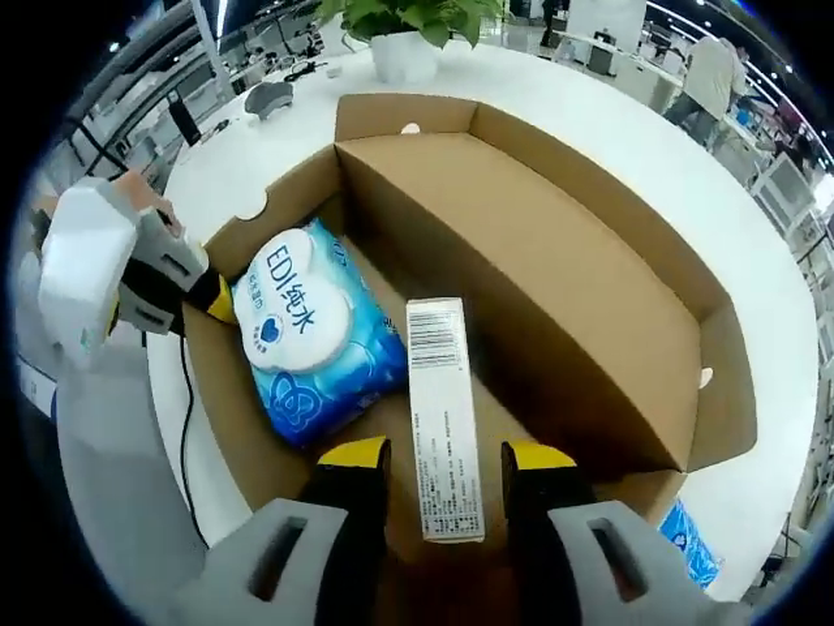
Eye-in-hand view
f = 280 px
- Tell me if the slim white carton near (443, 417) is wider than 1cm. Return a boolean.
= true
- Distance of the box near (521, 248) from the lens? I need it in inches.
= 4.9
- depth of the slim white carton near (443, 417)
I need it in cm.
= 11.2
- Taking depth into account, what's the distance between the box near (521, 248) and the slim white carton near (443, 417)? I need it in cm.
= 8.6
